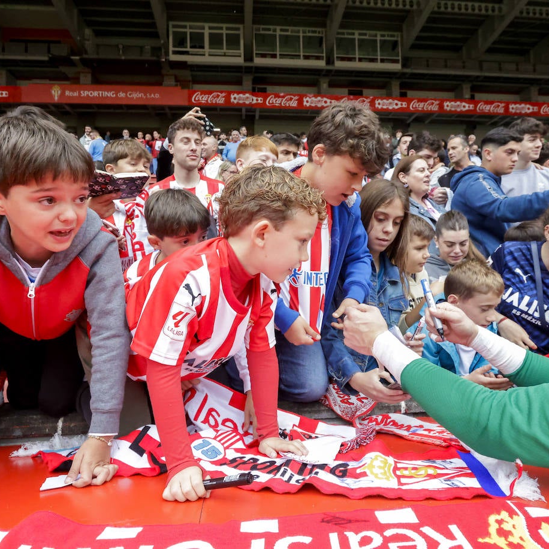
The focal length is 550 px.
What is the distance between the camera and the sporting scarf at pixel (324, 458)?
4.1 ft
